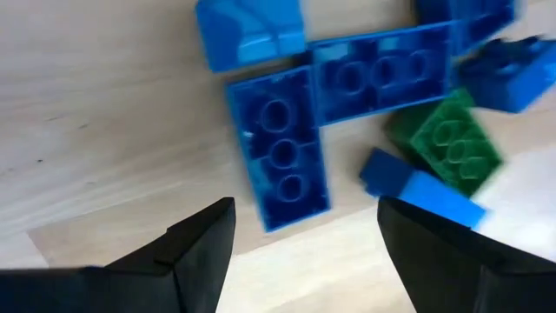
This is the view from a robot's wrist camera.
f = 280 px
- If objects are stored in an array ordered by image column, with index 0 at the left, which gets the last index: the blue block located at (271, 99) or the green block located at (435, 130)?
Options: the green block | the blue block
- the green block
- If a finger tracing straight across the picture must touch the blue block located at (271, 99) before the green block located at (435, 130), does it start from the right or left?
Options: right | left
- left
